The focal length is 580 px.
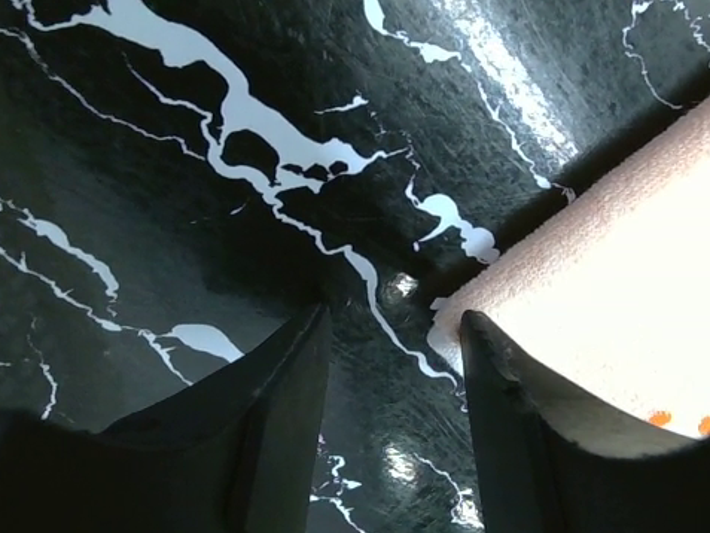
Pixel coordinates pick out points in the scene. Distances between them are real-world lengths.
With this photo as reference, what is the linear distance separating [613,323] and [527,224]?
1.65 inches

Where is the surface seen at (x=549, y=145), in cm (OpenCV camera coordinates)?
(4.9, -3.0, 14.1)

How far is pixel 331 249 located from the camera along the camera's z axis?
0.15 meters

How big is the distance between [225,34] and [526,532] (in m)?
0.10

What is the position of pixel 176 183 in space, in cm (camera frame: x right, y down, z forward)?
(-4.0, -1.9, 13.4)

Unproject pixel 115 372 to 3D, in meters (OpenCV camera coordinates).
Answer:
(-0.062, 0.028, 0.157)

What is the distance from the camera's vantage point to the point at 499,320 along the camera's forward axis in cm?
15.7

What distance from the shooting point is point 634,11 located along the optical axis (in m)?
0.13

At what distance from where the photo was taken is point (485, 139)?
138mm

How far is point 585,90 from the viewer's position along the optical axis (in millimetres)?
135

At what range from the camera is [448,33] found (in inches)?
4.90

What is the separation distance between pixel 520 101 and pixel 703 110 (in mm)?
50

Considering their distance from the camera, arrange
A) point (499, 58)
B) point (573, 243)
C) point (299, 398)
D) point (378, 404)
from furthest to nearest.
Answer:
point (378, 404) > point (573, 243) > point (499, 58) > point (299, 398)

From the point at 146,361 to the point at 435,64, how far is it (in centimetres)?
10.4

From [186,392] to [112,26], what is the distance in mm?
74

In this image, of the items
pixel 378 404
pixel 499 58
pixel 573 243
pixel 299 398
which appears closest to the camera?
pixel 299 398

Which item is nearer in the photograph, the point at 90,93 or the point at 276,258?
the point at 90,93

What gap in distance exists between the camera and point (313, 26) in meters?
0.12

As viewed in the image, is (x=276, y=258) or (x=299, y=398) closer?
(x=299, y=398)

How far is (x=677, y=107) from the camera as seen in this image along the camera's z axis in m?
0.14

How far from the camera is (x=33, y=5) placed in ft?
0.37

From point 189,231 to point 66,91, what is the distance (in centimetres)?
3.9

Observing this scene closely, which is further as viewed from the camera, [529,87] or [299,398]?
[529,87]
